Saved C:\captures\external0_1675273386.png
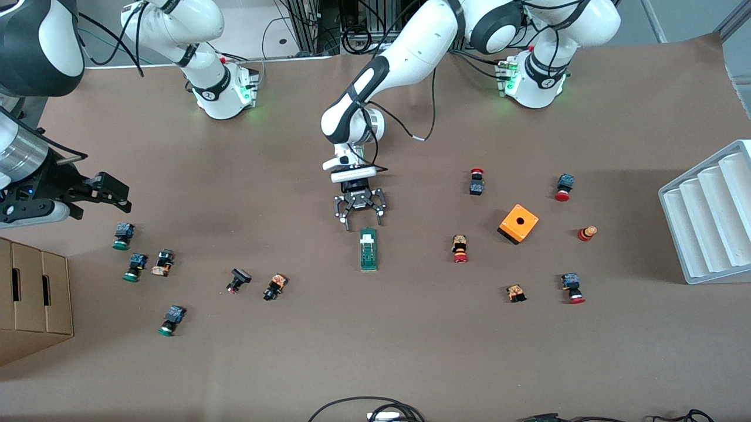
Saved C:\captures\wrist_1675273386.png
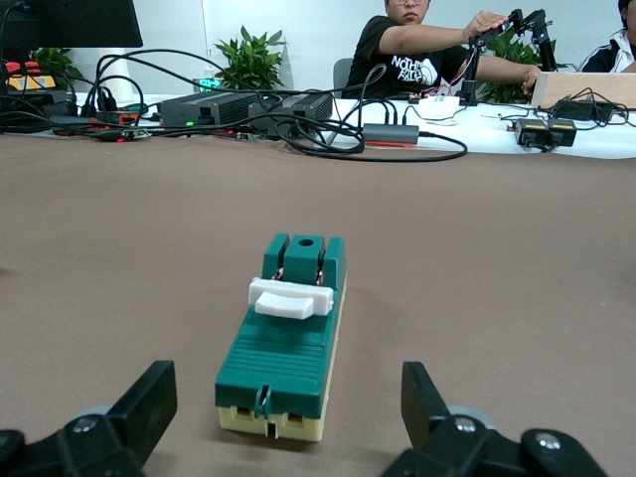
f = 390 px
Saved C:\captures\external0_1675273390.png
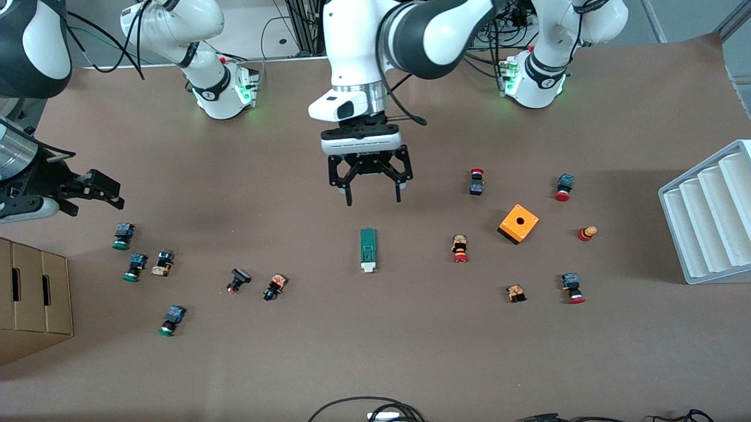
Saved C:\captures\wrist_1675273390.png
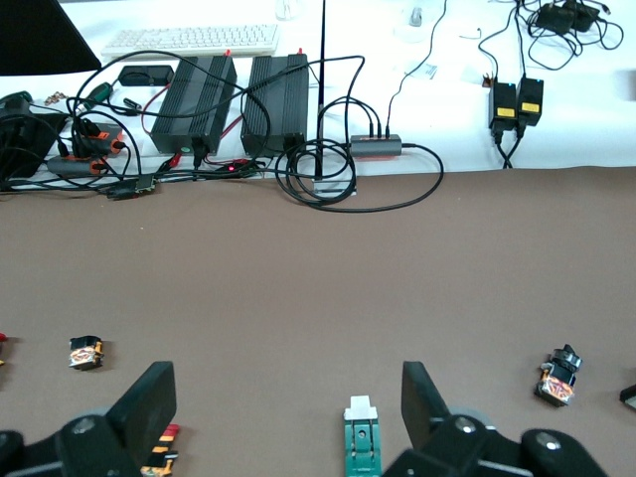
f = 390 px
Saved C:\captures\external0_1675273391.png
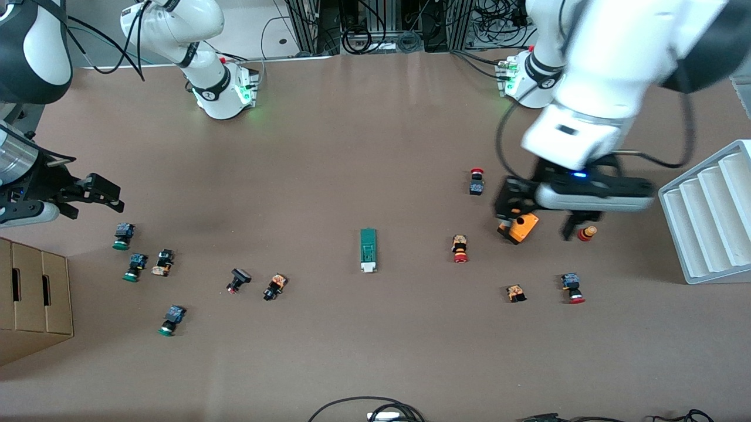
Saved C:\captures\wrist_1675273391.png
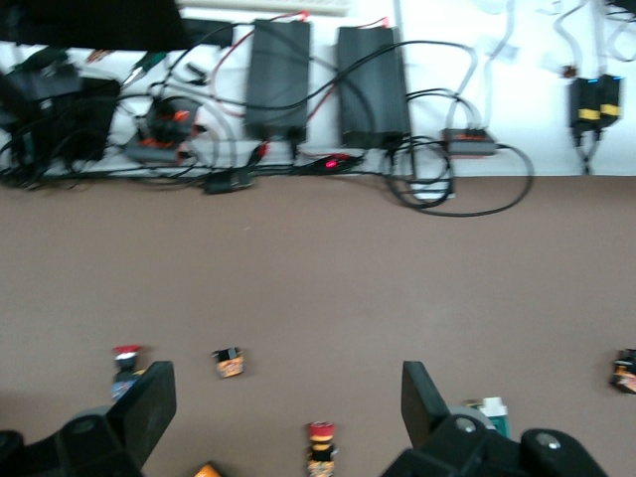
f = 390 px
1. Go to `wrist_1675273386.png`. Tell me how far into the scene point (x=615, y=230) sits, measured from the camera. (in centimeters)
34.6
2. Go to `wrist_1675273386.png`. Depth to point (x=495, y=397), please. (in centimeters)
18.0
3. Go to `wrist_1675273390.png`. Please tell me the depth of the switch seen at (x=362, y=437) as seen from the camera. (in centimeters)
45.1
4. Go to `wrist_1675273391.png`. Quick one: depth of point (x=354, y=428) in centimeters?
59.6
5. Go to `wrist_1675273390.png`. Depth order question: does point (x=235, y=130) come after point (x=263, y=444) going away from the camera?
Yes
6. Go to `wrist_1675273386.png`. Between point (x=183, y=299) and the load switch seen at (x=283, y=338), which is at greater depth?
point (x=183, y=299)
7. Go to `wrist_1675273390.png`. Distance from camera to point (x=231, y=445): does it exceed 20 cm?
Yes
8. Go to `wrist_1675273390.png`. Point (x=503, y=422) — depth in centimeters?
48.8
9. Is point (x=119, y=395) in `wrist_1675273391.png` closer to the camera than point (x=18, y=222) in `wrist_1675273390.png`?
Yes
